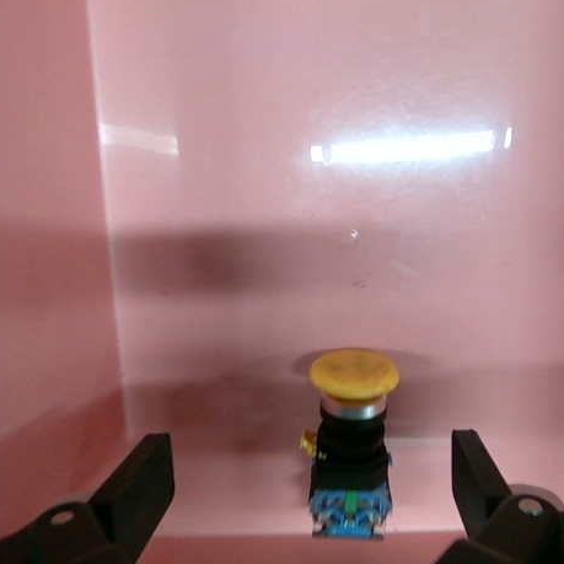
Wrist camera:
Right now, the button is 0.045 m from the gripper tips.
